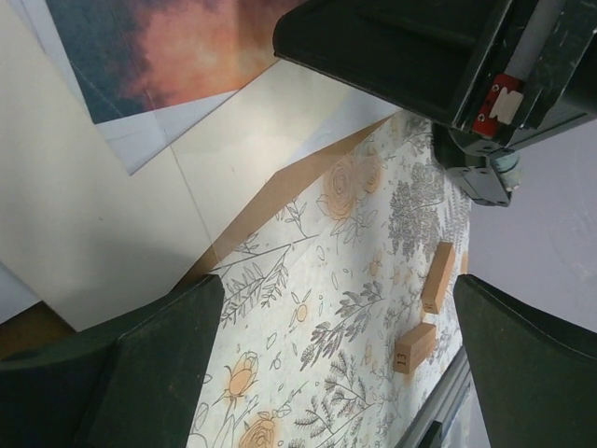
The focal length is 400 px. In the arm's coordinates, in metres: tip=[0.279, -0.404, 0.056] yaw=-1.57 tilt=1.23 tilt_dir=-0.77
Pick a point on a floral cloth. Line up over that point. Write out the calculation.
Floral cloth: at (322, 275)
Where the gripper would land: (247, 266)
Offset right in the image ≈ 0.061 m
Offset up in the image ≈ -0.017 m
Image right, in the arm's axes = (cos(yaw), sin(yaw)) = (cos(-1.57), sin(-1.57)) = (0.001, -1.000)
Image up, in the arm's axes = (-sin(yaw), cos(yaw)) = (1.000, 0.001)
Move = offset right × image right + offset up × image up = 0.061 × (0.001, -1.000) + (-0.017) × (1.000, 0.001) = (-0.017, -0.061) m
Target = tip + move = (0.279, -0.404) + (-0.017, -0.061) = (0.262, -0.465) m
Distance to move = √((-0.017)² + (-0.061)²) = 0.063 m
Lined up already (within 0.02 m)? 0.063 ≥ 0.02, so no
